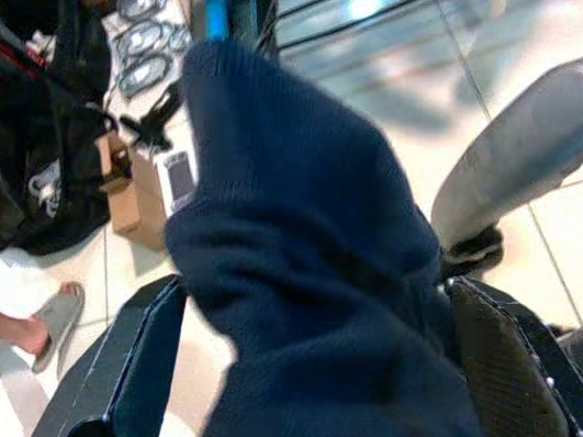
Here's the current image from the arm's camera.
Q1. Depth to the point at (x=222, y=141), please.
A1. Looks like 4.4in.

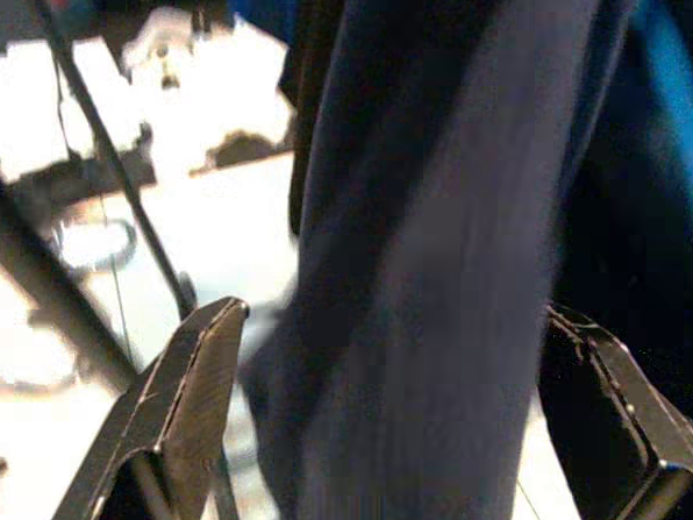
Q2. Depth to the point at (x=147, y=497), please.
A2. Looks like 2.7in.

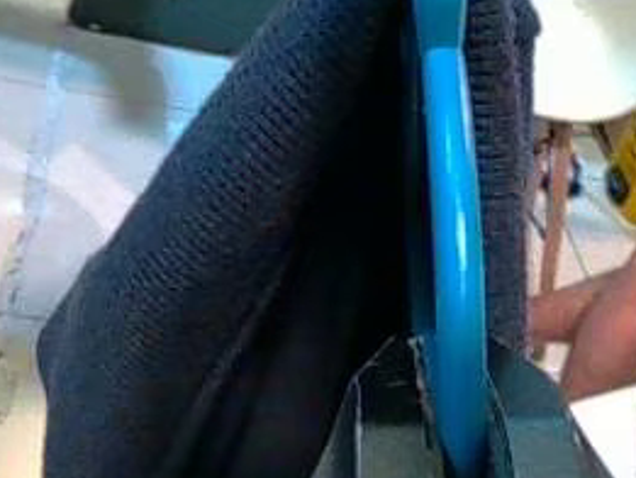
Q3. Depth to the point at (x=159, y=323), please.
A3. Looks like 4.7in.

